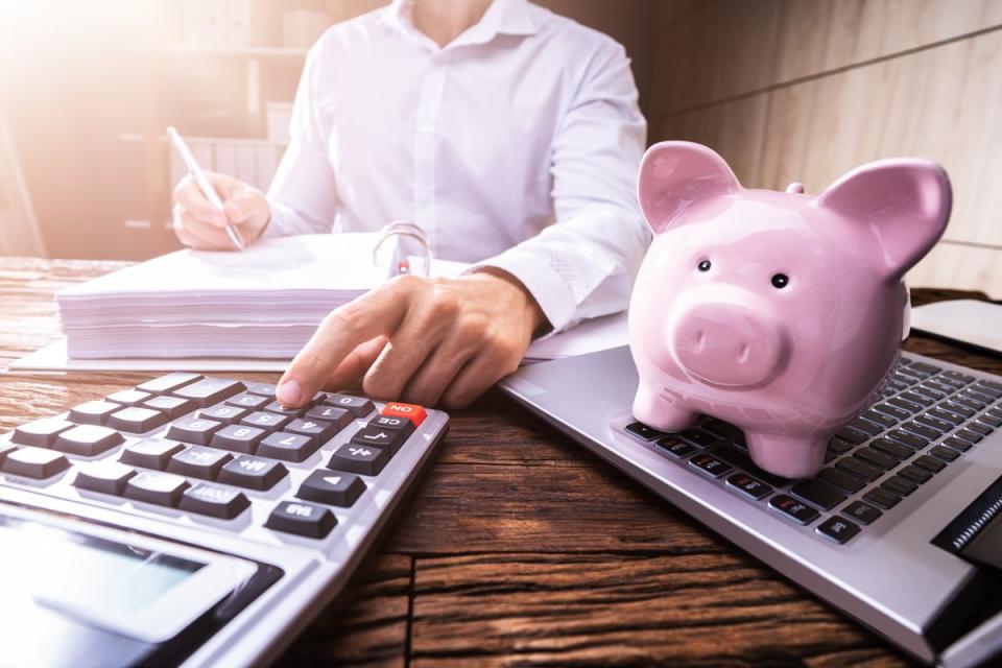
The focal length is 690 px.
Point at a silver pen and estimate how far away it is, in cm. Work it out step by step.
Pixel: (201, 182)
Edge pixels: (169, 127), (242, 247)
Apparent size = sqrt((242 - 169)^2 + (247 - 127)^2) = 140 px
Actual size ≈ 14.2 cm
Depth = focal length * actual size / apparent size = 690 * 14.2 / 140 = 70.0 cm
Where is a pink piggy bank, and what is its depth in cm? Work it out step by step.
Pixel: (773, 295)
Edge pixels: (639, 418), (924, 161)
Apparent size = sqrt((924 - 639)^2 + (418 - 161)^2) = 384 px
Actual size ≈ 17.3 cm
Depth = focal length * actual size / apparent size = 690 * 17.3 / 384 = 31.1 cm
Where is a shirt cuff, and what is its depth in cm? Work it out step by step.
Pixel: (537, 284)
Edge pixels: (501, 254), (573, 314)
Apparent size = sqrt((573 - 501)^2 + (314 - 254)^2) = 94 px
Actual size ≈ 7.5 cm
Depth = focal length * actual size / apparent size = 690 * 7.5 / 94 = 55.1 cm
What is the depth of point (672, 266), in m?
0.33
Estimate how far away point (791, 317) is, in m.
0.30
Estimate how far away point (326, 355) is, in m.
0.39
